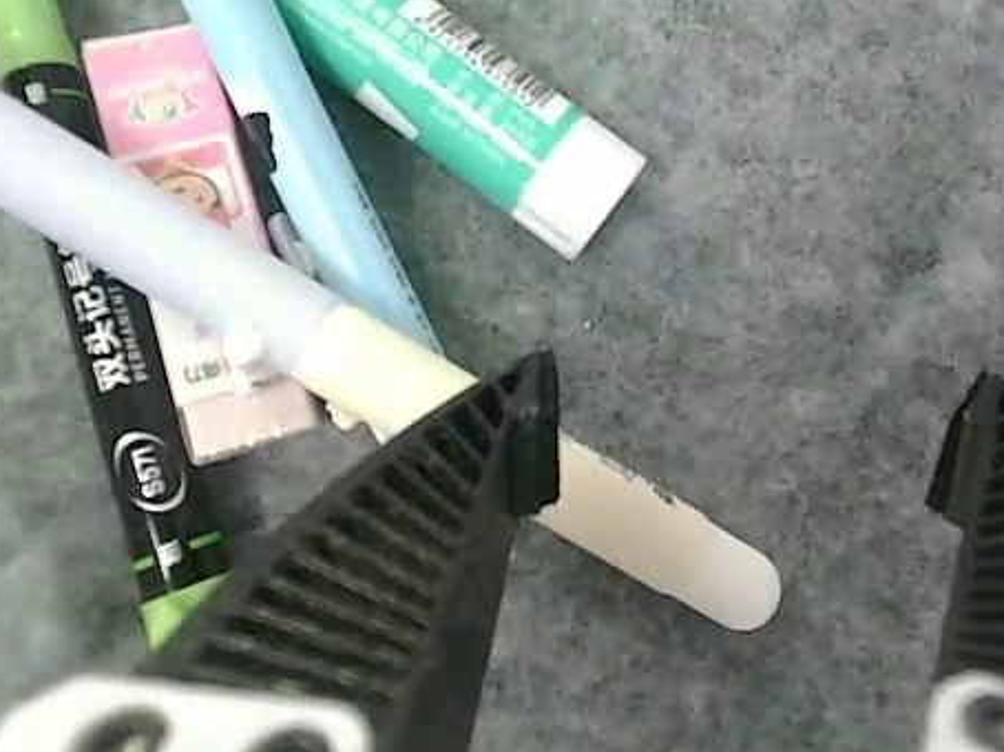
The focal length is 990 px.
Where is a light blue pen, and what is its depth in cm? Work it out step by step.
Location: (224, 7)
Edge pixels: (204, 39), (275, 3)
Size in pixels = sqrt((275 - 204)^2 + (39 - 3)^2) = 80 px
Actual size: about 1.1 cm
Depth = focal length * actual size / size in pixels = 990 * 1.1 / 80 = 13.6 cm
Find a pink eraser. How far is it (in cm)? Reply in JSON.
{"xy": [173, 164], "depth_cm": 13.4}
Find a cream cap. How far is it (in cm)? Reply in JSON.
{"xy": [657, 542], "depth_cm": 13.7}
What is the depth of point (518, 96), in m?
0.148
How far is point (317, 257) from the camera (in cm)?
13.7
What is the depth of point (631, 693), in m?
0.144
